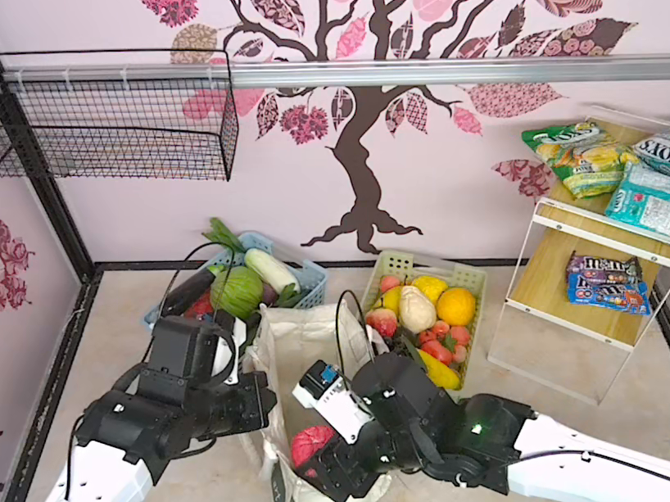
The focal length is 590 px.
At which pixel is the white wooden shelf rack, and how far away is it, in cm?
(618, 222), 78.2 cm
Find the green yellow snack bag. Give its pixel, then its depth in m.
(585, 159), 0.861 m
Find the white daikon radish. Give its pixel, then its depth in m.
(278, 275), 1.153 m
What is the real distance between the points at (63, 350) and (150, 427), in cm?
74.9
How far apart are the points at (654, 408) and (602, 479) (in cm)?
62.6
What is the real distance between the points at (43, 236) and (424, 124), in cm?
73.7
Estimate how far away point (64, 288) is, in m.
1.207
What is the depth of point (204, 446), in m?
0.665
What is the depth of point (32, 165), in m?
1.037
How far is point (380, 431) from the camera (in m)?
0.628
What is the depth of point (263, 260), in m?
1.144
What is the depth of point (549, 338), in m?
1.115
